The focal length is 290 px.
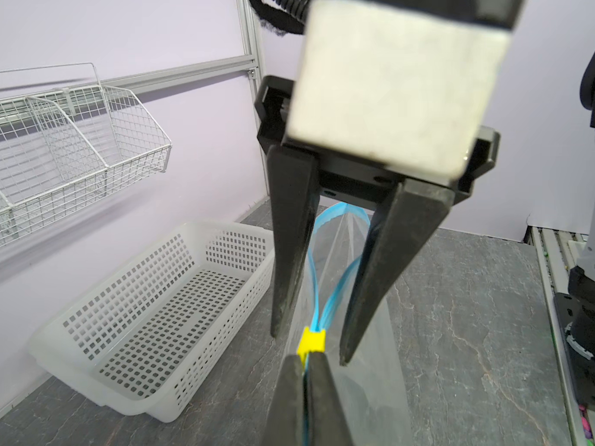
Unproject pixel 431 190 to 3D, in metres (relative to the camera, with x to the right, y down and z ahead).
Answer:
(0.045, -0.011, 0.098)

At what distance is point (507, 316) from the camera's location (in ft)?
1.642

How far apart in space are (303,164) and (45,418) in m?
0.577

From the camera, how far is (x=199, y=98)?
0.697 metres

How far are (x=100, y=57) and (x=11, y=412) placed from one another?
0.543 m

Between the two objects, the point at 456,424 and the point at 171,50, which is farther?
the point at 171,50

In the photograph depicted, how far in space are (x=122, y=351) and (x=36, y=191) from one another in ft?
0.922

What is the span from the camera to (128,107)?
0.540 meters

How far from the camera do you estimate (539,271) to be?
575 millimetres

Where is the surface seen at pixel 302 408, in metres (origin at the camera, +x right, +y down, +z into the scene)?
(0.001, 0.042, 0.074)

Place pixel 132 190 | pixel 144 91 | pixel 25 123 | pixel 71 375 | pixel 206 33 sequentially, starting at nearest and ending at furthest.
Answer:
1. pixel 71 375
2. pixel 25 123
3. pixel 144 91
4. pixel 132 190
5. pixel 206 33

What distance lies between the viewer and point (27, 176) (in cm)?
44.1

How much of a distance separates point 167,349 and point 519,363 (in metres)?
0.552

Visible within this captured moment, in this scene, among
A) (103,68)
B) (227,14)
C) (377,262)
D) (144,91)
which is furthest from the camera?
(227,14)

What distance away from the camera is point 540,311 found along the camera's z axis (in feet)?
1.647

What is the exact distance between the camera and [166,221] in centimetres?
68.3

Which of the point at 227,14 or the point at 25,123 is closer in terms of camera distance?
the point at 25,123

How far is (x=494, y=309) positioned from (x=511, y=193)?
31.1cm

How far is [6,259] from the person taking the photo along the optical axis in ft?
1.485

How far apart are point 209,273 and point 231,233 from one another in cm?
10.6

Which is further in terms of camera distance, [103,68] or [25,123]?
[103,68]

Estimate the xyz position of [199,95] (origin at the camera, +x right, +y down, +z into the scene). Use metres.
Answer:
(-0.238, -0.293, 0.695)

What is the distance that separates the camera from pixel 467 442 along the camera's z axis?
36.5cm
